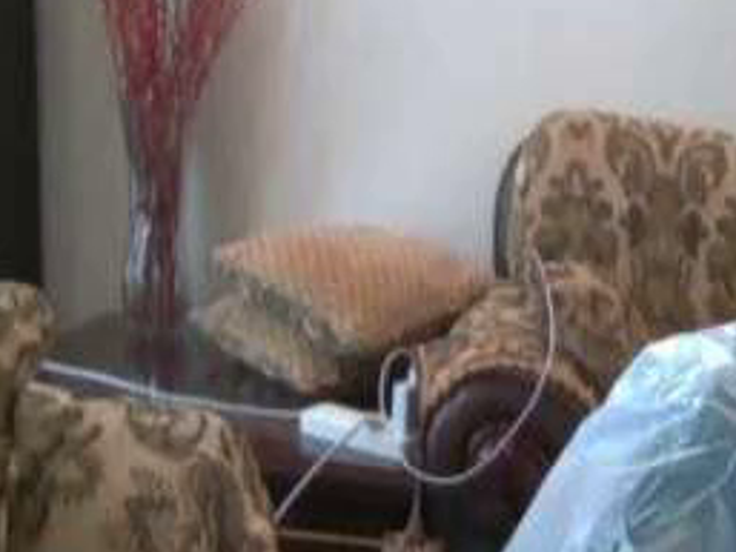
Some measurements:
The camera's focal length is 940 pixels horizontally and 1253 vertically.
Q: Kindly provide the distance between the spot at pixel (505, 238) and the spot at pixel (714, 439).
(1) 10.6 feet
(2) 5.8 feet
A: (2)
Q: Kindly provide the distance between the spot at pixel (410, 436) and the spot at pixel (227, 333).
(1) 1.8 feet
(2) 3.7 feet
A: (1)
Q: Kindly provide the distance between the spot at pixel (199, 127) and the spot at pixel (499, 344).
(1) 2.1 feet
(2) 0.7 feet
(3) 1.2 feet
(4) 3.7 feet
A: (4)
